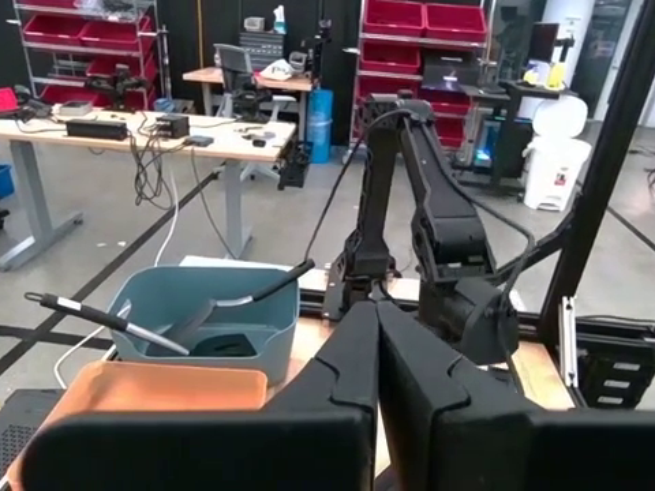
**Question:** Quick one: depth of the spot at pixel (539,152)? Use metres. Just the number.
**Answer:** 3.536

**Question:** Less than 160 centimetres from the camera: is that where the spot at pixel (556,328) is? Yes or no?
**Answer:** yes

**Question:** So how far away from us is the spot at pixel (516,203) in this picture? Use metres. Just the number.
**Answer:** 3.815

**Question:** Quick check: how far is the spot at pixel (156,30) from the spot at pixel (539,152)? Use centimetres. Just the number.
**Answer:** 395.4

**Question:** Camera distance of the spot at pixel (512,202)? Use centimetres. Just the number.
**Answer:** 384.1

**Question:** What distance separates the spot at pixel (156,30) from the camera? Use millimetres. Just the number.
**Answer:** 4620

